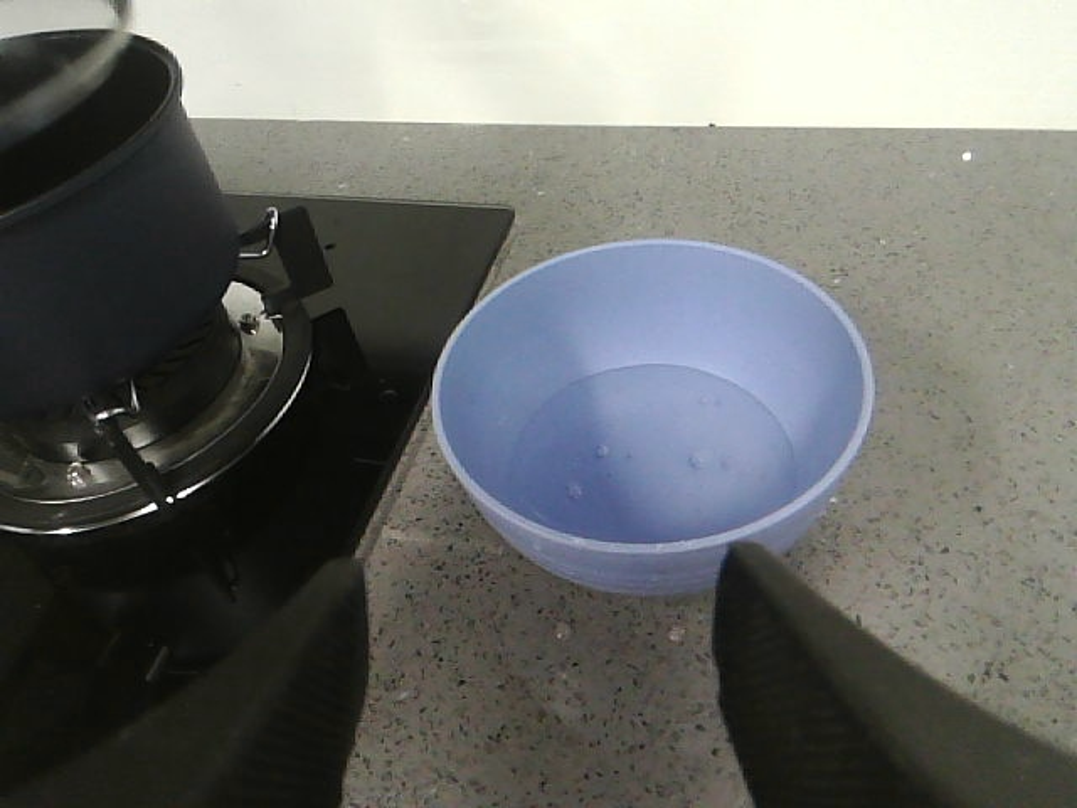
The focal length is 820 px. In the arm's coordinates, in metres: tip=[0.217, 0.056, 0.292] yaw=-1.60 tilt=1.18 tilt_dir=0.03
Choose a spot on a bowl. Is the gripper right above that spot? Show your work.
Bowl: pixel (652, 403)
Where the gripper would land: below the image
Offset right in the image ≈ 0.027 m
Offset up in the image ≈ 0.183 m
Image right, in the arm's axes = (cos(yaw), sin(yaw)) = (cos(-1.60), sin(-1.60)) = (-0.029, -1.000)
Image up, in the arm's axes = (-sin(yaw), cos(yaw)) = (1.000, -0.029)
Move = offset right × image right + offset up × image up = 0.027 × (-0.029, -1.000) + 0.183 × (1.000, -0.029) = (0.182, -0.032) m
Goal = tip + move = (0.217, 0.056) + (0.182, -0.032) = (0.399, 0.024) m
Distance to move = √(0.182² + (-0.032)²) = 0.185 m
Lined up (within 0.02 m)? 0.185 ≥ 0.02, so no
